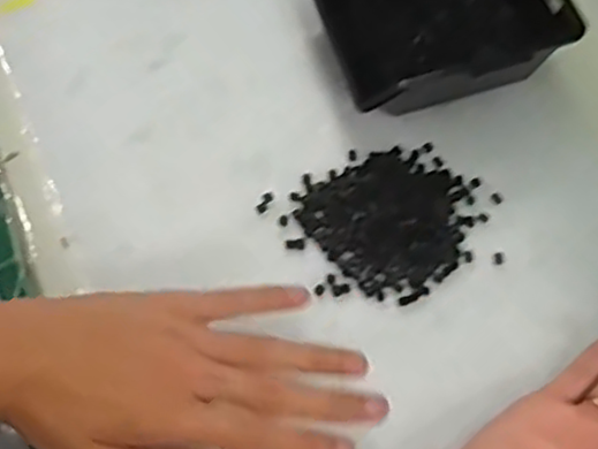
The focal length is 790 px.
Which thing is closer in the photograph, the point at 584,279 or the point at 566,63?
the point at 584,279

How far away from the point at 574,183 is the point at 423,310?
0.398 feet

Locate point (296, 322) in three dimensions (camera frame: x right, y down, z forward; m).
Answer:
(-0.001, 0.053, 0.434)

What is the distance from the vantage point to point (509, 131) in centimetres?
47.2

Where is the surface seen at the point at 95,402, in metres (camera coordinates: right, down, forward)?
(-0.091, 0.079, 0.363)

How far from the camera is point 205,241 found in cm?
45.1

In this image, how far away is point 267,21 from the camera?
49.7 centimetres

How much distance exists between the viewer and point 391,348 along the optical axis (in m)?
0.429

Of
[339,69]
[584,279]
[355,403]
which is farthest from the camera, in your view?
[339,69]

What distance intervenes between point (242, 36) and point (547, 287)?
0.238 meters

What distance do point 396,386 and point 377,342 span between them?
0.98 inches

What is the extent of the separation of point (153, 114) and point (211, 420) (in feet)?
0.644

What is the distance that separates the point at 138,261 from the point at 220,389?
0.109 metres

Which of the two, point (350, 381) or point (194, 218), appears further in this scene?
point (194, 218)

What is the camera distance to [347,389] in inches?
14.57

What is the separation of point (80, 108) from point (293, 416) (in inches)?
8.89

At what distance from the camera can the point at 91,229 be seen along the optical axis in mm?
449

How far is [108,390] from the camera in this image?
1.197ft

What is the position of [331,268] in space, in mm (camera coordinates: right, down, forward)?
(18, 24, 441)

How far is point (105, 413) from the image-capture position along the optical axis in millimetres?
361

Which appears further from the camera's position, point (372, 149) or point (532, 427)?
point (372, 149)

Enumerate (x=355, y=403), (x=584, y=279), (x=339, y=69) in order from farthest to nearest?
(x=339, y=69) > (x=584, y=279) > (x=355, y=403)

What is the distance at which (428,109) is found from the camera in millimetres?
477
